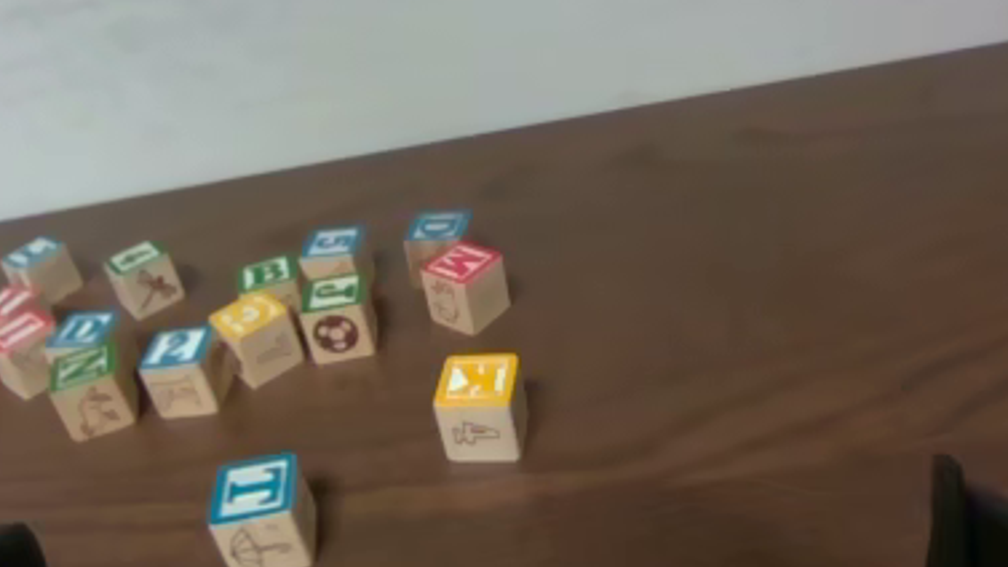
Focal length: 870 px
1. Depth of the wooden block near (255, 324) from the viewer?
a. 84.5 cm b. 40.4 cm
b
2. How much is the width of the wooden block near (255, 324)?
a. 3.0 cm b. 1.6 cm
a
